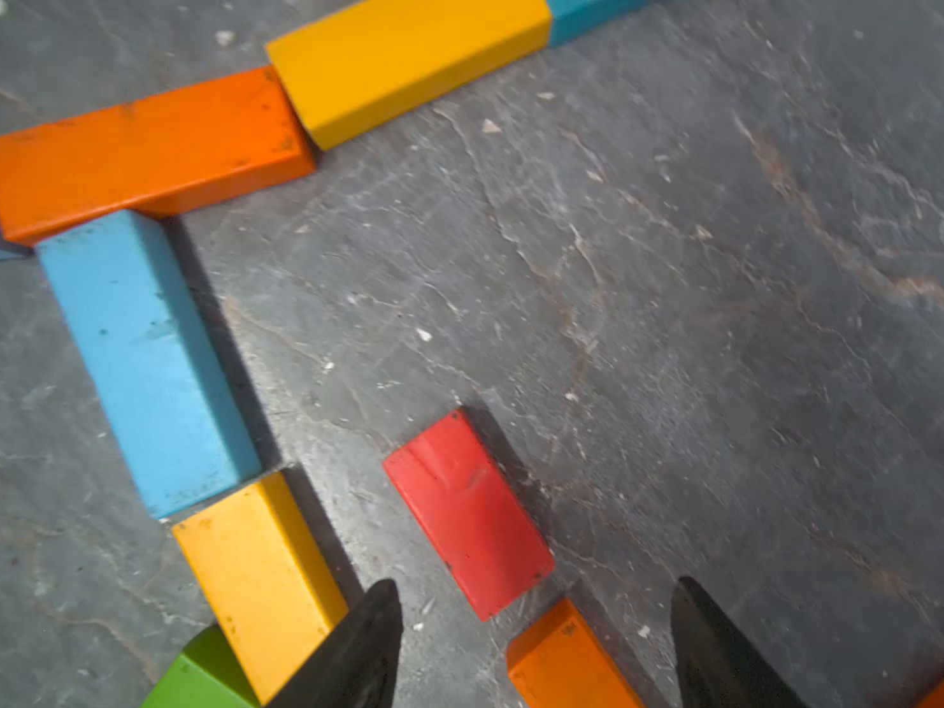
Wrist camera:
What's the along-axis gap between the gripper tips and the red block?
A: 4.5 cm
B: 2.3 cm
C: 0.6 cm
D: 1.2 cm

A

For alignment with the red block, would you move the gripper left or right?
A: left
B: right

A

